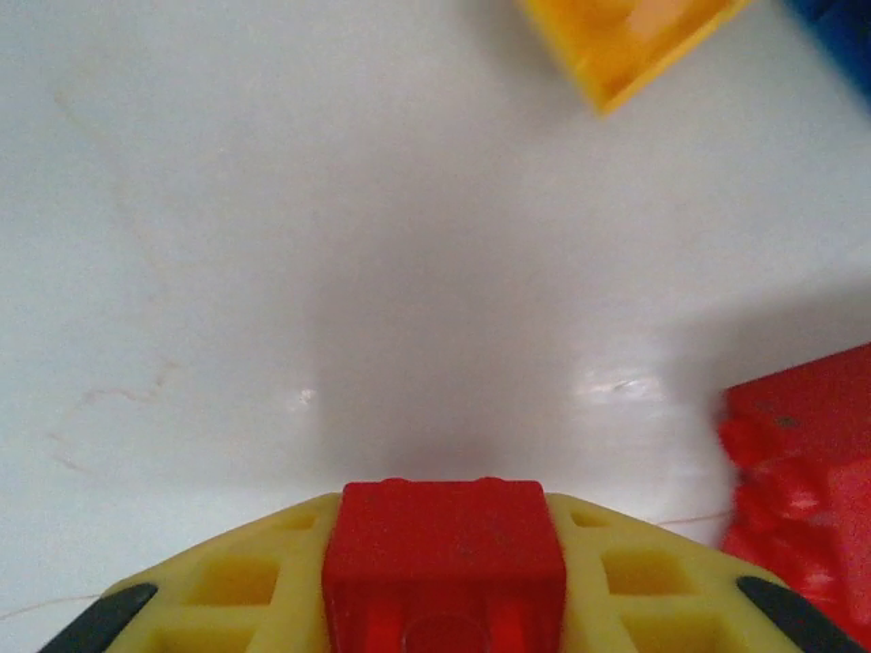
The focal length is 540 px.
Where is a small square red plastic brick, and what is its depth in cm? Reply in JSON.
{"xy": [437, 567], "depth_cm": 6.8}
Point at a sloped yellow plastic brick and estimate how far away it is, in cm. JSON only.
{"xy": [613, 44], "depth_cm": 7.5}
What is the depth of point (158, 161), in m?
0.101
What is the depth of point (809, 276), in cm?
10.6
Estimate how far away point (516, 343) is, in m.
0.110
